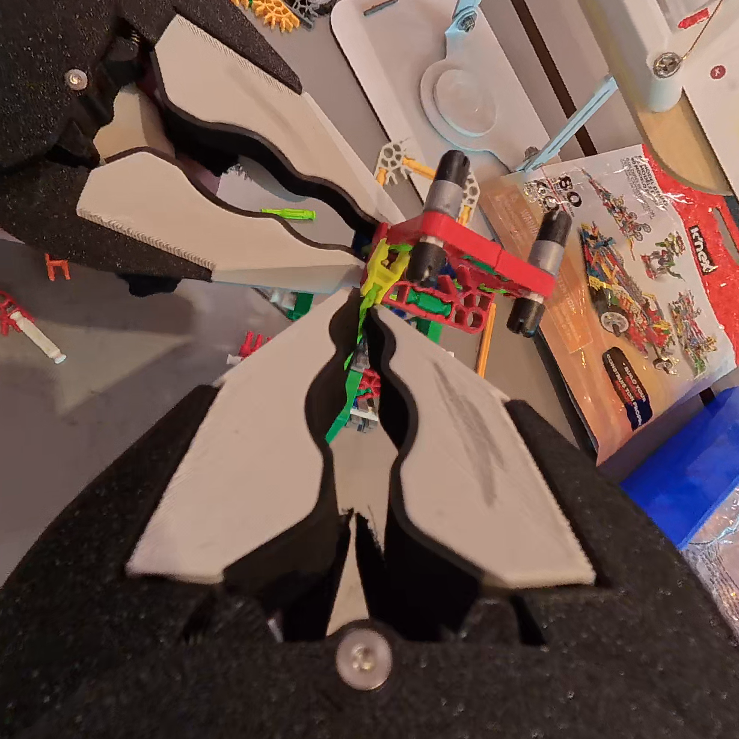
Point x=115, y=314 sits 27.6 centimetres from the camera.
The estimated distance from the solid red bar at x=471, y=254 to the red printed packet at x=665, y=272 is 43.0 centimetres.
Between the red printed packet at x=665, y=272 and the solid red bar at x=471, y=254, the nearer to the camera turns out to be the solid red bar.
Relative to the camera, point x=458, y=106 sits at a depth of 39.9 centimetres.
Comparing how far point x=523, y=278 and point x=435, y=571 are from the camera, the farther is point x=523, y=278.
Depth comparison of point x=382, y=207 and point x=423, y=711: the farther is point x=382, y=207.
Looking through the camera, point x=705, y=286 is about 50.1 centimetres away.
